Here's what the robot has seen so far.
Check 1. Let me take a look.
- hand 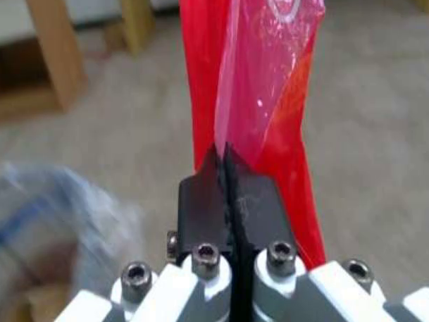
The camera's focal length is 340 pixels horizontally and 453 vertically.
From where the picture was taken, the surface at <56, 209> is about 16.8 in away.
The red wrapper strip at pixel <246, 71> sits 5.2 in from the camera.
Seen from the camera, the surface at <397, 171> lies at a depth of 37.2 in.
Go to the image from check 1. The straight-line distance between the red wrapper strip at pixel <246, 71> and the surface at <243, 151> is 0.9 in.
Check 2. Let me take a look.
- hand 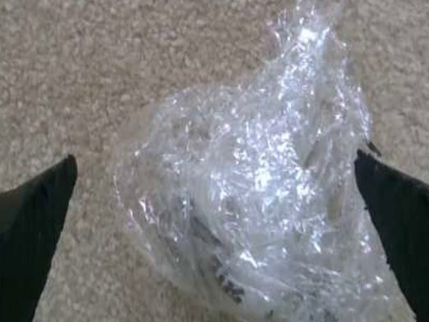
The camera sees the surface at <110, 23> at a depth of 5.8 in.
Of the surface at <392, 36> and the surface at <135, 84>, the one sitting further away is the surface at <392, 36>.
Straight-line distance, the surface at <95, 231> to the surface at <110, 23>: 2.7 in.
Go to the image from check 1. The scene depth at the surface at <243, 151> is 5.3 in.
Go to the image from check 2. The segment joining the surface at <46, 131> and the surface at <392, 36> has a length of 6.5 in.
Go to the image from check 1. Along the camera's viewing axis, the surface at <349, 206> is 34.8 in out.
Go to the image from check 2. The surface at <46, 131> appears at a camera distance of 5.5 in.
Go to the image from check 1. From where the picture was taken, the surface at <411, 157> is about 38.4 in away.
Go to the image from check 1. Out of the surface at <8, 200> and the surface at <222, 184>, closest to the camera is the surface at <222, 184>.
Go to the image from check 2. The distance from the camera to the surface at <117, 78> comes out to 5.8 in.
